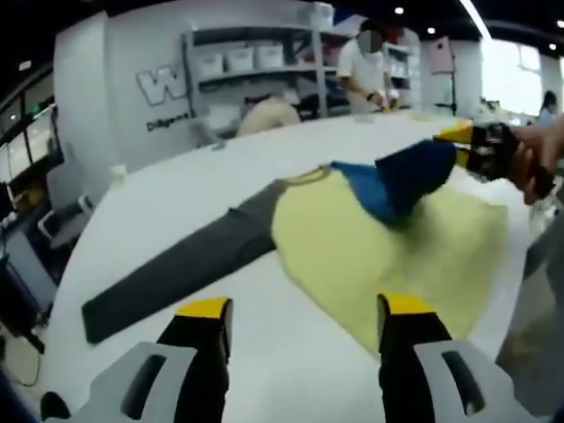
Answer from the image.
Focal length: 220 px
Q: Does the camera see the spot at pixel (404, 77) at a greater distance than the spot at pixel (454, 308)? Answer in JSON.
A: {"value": true}
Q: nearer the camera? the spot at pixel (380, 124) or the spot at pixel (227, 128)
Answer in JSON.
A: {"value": "spot at pixel (380, 124)"}
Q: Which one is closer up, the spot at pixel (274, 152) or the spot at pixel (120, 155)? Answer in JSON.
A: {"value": "spot at pixel (274, 152)"}
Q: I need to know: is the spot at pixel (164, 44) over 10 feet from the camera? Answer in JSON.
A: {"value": false}
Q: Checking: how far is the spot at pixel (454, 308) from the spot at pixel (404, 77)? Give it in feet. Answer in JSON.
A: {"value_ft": 15.8}
